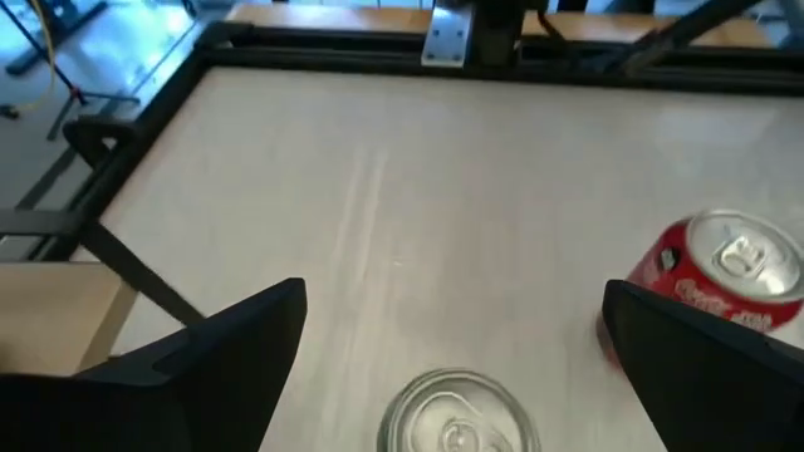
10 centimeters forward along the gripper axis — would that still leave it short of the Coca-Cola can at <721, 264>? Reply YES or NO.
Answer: NO
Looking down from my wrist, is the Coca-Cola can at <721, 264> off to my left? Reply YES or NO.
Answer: NO
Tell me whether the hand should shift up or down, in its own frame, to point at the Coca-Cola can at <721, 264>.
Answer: down
